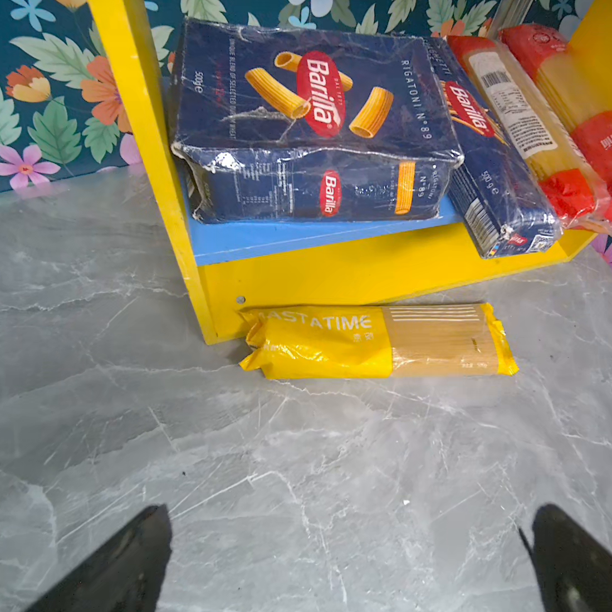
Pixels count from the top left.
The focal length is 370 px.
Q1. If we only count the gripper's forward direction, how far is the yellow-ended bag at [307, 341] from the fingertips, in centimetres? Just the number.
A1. 25.4

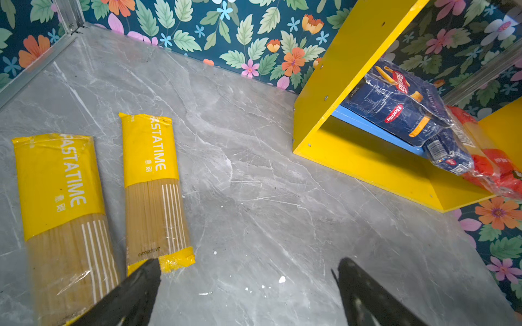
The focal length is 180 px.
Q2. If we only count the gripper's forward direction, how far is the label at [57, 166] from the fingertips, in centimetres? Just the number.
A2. 16.6

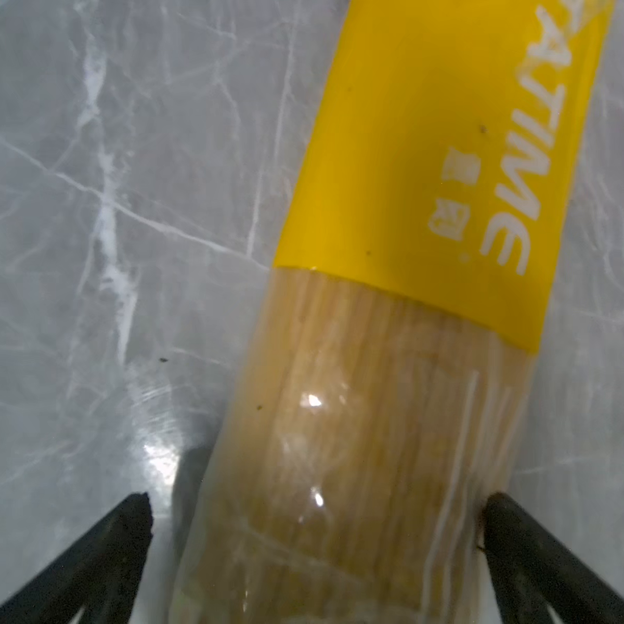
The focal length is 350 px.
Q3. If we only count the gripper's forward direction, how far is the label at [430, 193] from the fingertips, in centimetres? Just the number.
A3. 2.9

